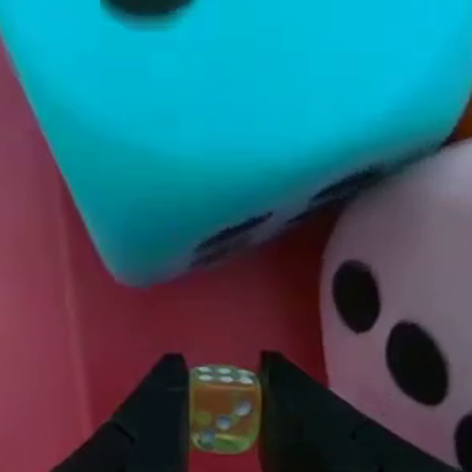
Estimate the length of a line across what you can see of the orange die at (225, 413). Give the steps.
Physical span ≈ 1.6 cm
Opposite edges: (225, 366), (225, 453)
Span in pixels = 453 - 366 = 87 px
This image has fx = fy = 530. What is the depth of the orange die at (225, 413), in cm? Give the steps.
Distance = focal length × physical span / span in pixels = 530 × 1.6 / 87 = 9.7 cm
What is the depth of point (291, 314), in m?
0.15
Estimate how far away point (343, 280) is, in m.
0.11
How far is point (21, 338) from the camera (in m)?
0.15
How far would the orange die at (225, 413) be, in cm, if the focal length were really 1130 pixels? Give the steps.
Distance = focal length × physical span / span in pixels = 1130 × 1.6 / 87 = 20.8 cm
